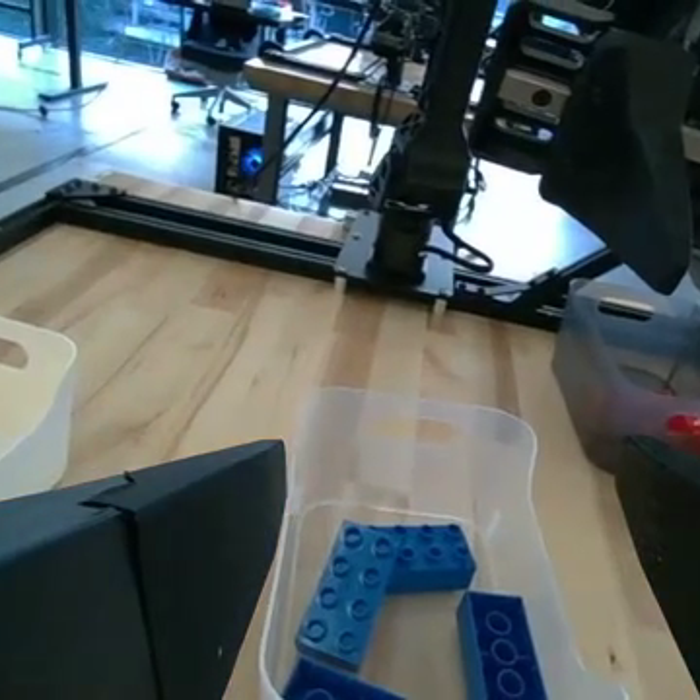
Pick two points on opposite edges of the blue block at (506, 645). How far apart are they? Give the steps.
Actual span ≈ 3.7 cm
Edge pixels: (461, 651), (532, 642)
Span in the image = √((532 − 461)² + (651 − 642)²) = 72 px
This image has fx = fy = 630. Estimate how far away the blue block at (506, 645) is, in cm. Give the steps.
Distance from the camera = focal length × actual span / span in the image = 630 × 3.7 / 72 = 32.4 cm
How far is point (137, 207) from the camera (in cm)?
71.0
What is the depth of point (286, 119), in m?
1.901
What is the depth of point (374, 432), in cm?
40.7
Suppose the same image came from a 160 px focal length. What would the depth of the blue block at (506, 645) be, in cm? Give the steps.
Distance from the camera = focal length × actual span / span in the image = 160 × 3.7 / 72 = 8.2 cm
